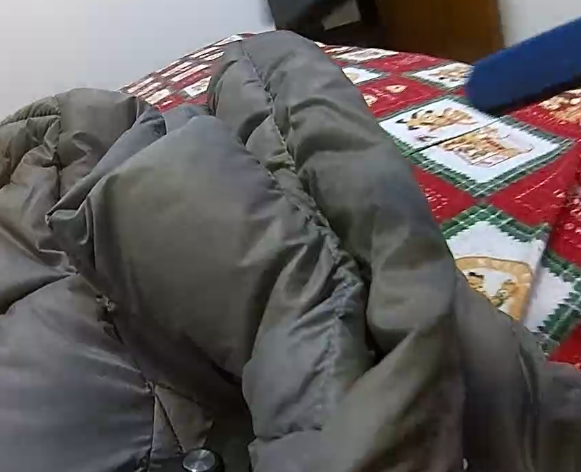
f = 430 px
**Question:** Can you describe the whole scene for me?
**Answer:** A crumpled grey puffer jacket fills much of the view, lying on a red, white and green patterned cloth. A blue object pokes in from the right edge. Behind them are a pale wall and something brown that looks like wood.

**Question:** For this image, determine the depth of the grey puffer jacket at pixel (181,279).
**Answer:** Roughly 108mm from the viewpoint.

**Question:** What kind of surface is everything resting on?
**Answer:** It is a surface covered with a red, white and green patterned cloth, possibly a bed.

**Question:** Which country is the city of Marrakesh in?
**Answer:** Marrakesh is in Morocco.

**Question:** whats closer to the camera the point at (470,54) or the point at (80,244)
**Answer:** The point at (80,244) is nearer.

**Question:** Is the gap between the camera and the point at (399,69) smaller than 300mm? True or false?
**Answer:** False

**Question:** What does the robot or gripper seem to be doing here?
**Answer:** It seems to be handling a piece of clothing, perhaps to fold or move it.

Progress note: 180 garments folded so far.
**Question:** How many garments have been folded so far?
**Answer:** 180 garments

